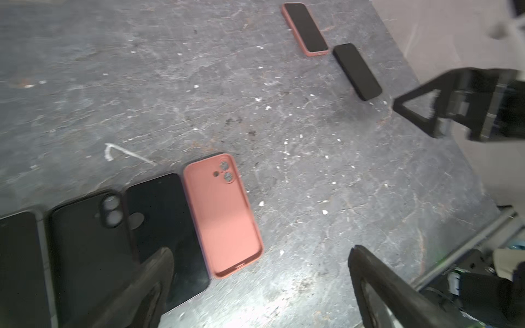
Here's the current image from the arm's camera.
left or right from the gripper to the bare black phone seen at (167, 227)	Left.
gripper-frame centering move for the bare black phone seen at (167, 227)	12 cm left, then 10 cm down.
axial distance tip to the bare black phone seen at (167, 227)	11 cm.
